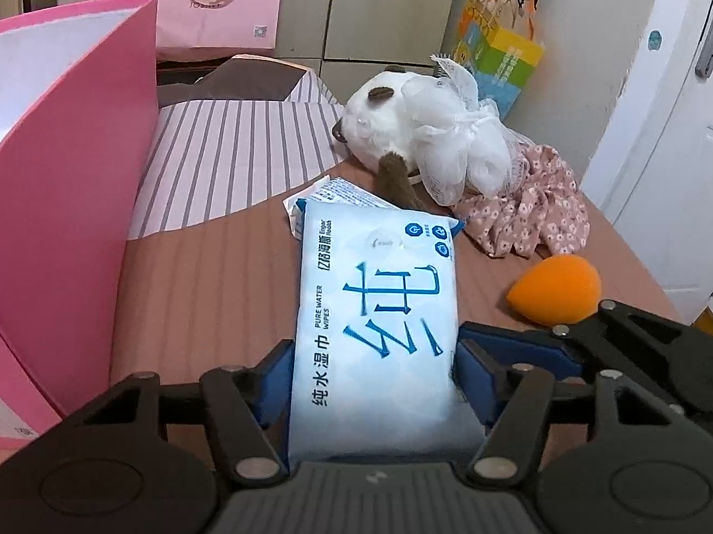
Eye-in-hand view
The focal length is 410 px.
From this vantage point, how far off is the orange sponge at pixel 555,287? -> 19.5 centimetres.
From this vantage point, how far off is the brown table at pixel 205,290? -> 18.4 centimetres.
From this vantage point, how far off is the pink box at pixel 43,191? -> 8.7 centimetres.
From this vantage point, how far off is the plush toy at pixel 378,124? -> 25.8 centimetres.
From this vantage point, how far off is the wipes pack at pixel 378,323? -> 15.2 centimetres.
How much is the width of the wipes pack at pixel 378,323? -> That'd be about 6.1 centimetres.
